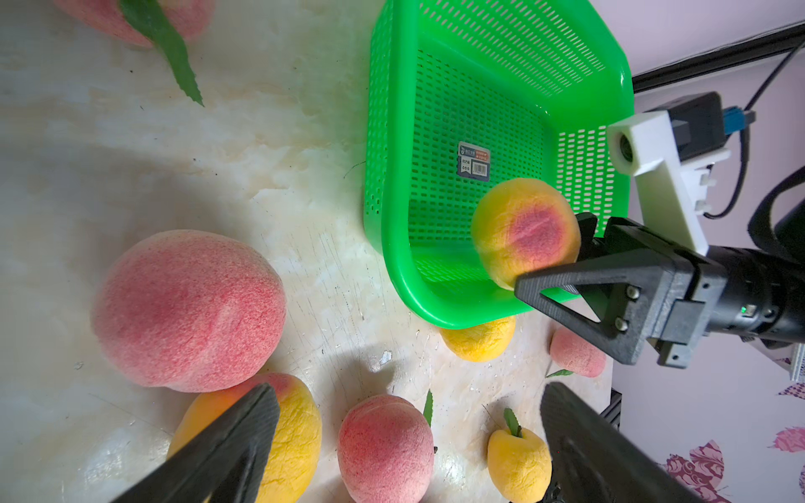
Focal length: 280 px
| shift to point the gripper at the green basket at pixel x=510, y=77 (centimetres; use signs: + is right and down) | 12, -10 |
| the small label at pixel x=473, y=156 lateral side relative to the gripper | right |
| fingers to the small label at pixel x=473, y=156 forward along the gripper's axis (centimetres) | 25 |
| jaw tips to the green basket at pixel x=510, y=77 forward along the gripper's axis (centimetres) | 31 |
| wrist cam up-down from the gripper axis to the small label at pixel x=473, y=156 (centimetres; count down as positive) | -3 |
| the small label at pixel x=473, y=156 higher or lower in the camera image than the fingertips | higher |
